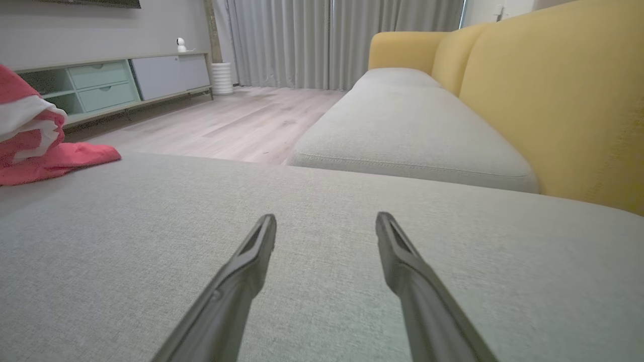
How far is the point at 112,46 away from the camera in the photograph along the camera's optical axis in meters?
2.061

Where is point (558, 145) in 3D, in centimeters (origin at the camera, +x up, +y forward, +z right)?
(11.4, 48.7, 48.1)

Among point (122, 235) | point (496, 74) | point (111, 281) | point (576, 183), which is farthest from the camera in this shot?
point (496, 74)

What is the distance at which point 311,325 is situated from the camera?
168 millimetres

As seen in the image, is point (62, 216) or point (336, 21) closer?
point (62, 216)

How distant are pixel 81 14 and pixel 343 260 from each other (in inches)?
113.90

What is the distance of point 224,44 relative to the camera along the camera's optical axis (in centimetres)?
343.1

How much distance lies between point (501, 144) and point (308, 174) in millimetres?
496

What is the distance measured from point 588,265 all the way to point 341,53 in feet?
12.238

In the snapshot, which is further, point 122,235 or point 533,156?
point 533,156

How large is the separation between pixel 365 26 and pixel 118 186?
3.631m

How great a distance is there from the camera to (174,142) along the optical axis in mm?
1661

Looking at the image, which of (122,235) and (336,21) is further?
(336,21)

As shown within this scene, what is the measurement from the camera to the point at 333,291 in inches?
7.45

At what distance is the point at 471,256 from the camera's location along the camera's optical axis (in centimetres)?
22.1

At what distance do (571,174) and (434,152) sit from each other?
0.819 ft

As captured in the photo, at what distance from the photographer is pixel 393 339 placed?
16.0cm

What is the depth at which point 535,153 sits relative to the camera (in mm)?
553

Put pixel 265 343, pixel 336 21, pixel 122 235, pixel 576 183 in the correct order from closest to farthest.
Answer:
1. pixel 265 343
2. pixel 122 235
3. pixel 576 183
4. pixel 336 21

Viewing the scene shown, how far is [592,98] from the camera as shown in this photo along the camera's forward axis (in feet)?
1.355

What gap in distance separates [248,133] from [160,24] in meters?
1.847

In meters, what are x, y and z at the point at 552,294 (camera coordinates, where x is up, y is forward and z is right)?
(-0.074, 0.188, 0.182)

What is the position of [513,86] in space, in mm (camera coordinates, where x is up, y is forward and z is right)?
(338, 710, 564)
